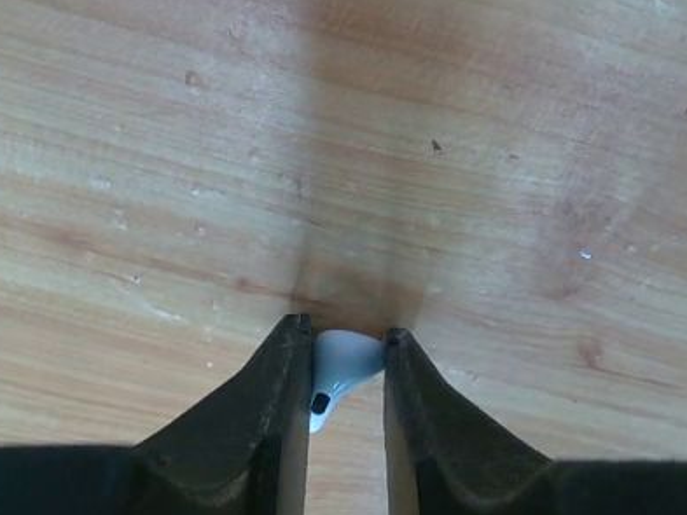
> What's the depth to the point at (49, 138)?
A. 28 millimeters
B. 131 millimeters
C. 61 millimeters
B
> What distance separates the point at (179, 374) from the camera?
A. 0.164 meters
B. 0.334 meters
A
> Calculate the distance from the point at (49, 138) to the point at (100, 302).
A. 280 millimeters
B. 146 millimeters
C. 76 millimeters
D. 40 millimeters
D
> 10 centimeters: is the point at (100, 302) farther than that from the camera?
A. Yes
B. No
A
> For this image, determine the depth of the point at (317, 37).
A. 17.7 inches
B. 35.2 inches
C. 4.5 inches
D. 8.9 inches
C
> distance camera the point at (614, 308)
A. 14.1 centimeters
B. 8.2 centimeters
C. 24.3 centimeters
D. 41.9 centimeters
A
